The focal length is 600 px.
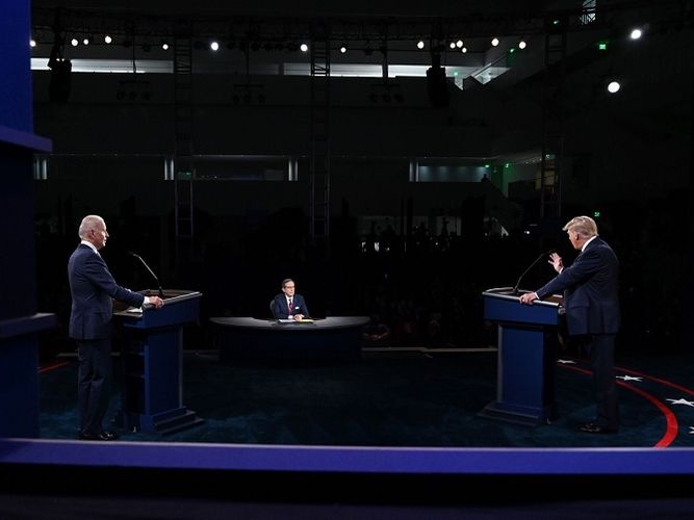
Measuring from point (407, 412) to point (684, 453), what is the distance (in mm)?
3983

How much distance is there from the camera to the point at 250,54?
665 inches

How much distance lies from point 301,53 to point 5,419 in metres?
16.4

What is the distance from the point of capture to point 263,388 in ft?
20.0

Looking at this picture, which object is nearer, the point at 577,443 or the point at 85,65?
the point at 577,443

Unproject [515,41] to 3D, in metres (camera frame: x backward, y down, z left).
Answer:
(-16.17, -5.91, -4.54)

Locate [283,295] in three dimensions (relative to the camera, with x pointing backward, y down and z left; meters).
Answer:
(-7.42, 0.45, 0.79)

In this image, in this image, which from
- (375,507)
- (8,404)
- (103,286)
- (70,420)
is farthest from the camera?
(70,420)

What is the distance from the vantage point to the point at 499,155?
1590 centimetres

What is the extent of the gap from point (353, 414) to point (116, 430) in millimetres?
1961

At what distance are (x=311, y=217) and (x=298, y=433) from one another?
7384 millimetres

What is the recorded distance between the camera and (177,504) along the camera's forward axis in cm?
141

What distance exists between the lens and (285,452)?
1454 millimetres

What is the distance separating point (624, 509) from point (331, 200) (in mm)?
13963

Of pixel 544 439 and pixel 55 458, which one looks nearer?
pixel 55 458

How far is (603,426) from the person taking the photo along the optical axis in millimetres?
4650

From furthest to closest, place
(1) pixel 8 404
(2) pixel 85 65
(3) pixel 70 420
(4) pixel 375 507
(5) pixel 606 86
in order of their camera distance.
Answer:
(2) pixel 85 65 > (5) pixel 606 86 > (3) pixel 70 420 > (1) pixel 8 404 > (4) pixel 375 507

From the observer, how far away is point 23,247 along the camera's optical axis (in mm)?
1940

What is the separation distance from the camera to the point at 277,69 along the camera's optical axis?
17593mm

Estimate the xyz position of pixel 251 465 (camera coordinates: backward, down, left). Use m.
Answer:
(-1.39, 0.48, 0.23)

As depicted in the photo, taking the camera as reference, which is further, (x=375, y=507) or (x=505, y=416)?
(x=505, y=416)

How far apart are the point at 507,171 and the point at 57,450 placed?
18.5 metres

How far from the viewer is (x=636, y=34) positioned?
10.1m
